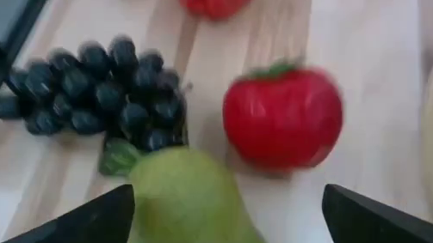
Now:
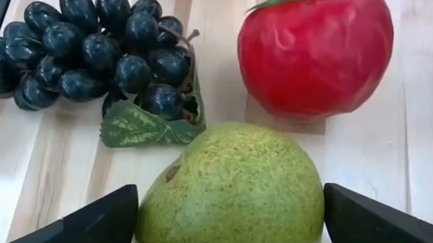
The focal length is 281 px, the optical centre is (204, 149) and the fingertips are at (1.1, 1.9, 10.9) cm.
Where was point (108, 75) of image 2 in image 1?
[111, 116]
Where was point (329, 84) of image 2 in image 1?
[291, 147]
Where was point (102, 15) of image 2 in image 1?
[113, 67]
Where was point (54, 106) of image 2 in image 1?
[59, 134]
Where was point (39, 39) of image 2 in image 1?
[57, 80]
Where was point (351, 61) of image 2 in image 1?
[308, 133]
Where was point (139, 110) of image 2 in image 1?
[135, 149]
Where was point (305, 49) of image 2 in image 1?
[273, 119]
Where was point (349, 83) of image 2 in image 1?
[306, 148]
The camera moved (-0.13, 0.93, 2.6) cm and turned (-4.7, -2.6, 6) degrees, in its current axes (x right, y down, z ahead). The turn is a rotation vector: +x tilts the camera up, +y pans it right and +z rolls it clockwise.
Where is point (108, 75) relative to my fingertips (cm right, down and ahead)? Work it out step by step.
Match in image 1: (111, 116)
Lens distortion: small
With the camera's turn undone = (111, 116) rotated by (4.7, 2.6, -6) degrees = (120, 102)
Disparity in y = 102 − 75 = 27 px
Pixels from centre = 102 − 149 = -47 px
Depth = (focal length × move down − pixels from centre × move ahead) ÷ disparity = (281 × 0.93 − (-47) × 2.6) ÷ 27 = (261.33 − (-122.2)) ÷ 27 = 383.53 ÷ 27 = 14.2 cm
Right of the camera = (x − centre x) × depth ÷ focal length = (108 − 204) × 14.2 ÷ 281 = -4.9 cm
Down from the camera = (y − centre y) × depth ÷ focal length = (75 − 149) × 14.2 ÷ 281 = -3.7 cm
From the fingertips = (right, down, depth) − fingertips = (-4.9, -3.7, 14.2) − (1.1, 1.9, 10.9) = (-6.0, -5.6, 3.3) cm
Between the fingers? no
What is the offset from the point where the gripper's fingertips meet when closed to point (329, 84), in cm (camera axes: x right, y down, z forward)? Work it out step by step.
Match in image 1: (291, 147)
Lens distortion: small
With the camera's turn undone = (291, 147) rotated by (4.7, 2.6, -6) degrees = (304, 114)
Disparity in y = 114 − 84 = 30 px
Pixels from centre = 114 − 149 = -35 px
Depth = (focal length × move down − pixels from centre × move ahead) ÷ disparity = (281 × 0.93 − (-35) × 2.6) ÷ 30 = (261.33 − (-91)) ÷ 30 = 352.33 ÷ 30 = 11.7 cm
Right of the camera = (x − centre x) × depth ÷ focal length = (329 − 204) × 11.7 ÷ 281 = 5.2 cm
Down from the camera = (y − centre y) × depth ÷ focal length = (84 − 149) × 11.7 ÷ 281 = -2.7 cm
From the fingertips = (right, down, depth) − fingertips = (5.2, -2.7, 11.7) − (1.1, 1.9, 10.9) = (4.1, -4.6, 0.8) cm
Between the fingers? no
